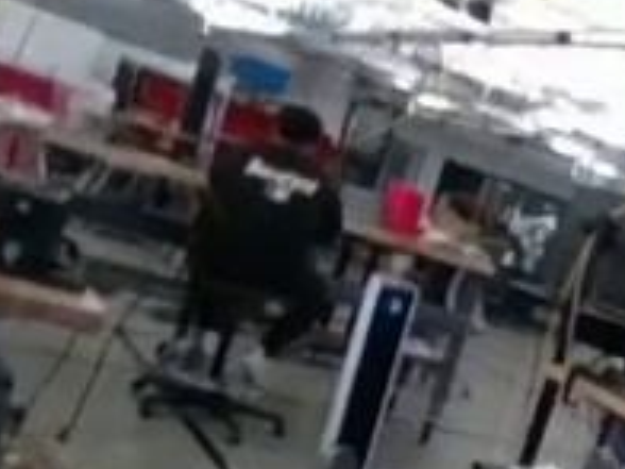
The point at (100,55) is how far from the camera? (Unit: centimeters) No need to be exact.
512 centimeters.

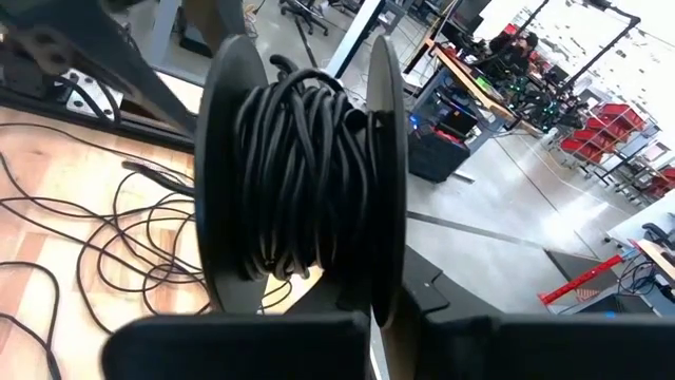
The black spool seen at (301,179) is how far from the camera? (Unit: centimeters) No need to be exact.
9 centimeters.

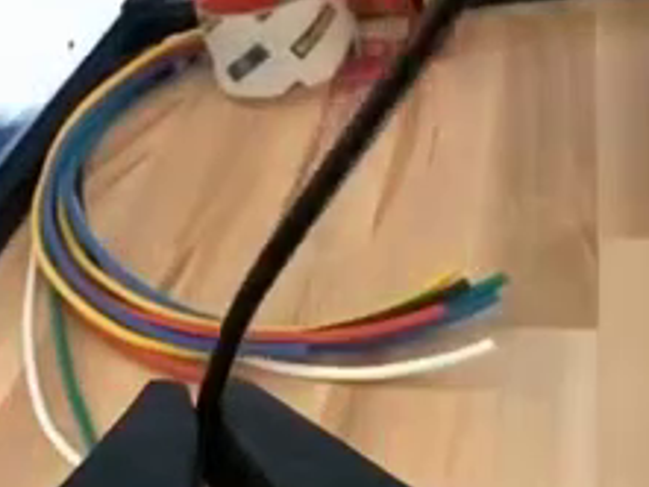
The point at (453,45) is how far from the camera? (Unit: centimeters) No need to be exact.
56 centimeters.

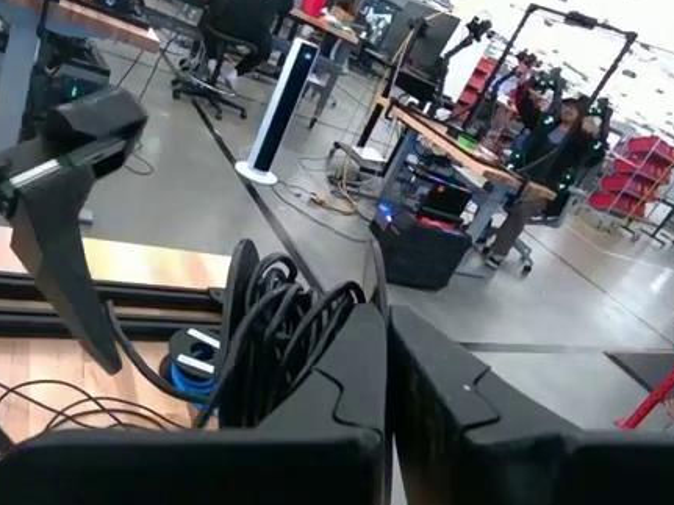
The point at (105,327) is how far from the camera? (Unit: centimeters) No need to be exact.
20 centimeters.

